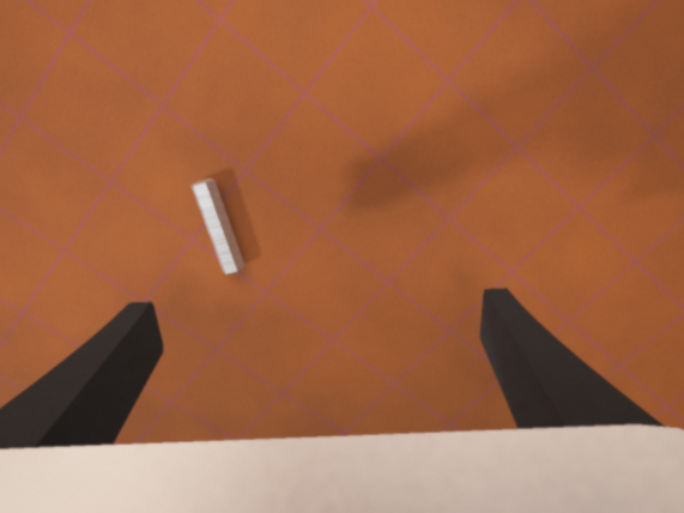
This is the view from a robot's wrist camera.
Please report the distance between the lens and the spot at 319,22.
15.1 centimetres

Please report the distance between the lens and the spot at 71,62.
15.6 centimetres

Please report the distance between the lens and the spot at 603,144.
16.5 centimetres

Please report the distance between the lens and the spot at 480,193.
17.1 centimetres

